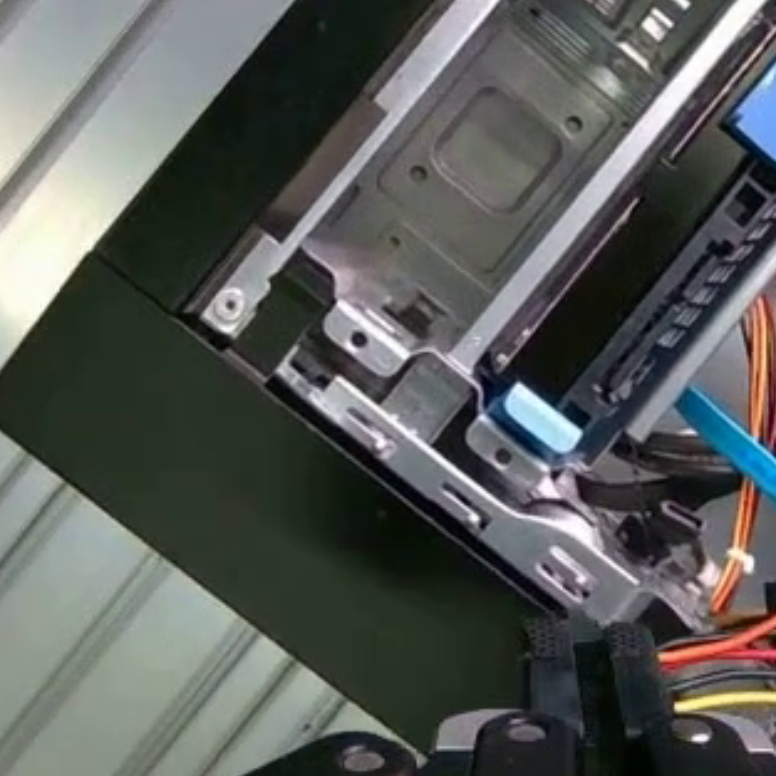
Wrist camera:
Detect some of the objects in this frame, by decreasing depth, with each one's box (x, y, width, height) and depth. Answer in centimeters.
- silver metal bracket: [466, 414, 89, 84]; 19.2 cm
- silver metal bracket: [322, 300, 92, 77]; 19.0 cm
- silver metal bracket: [278, 362, 419, 260]; 18.3 cm

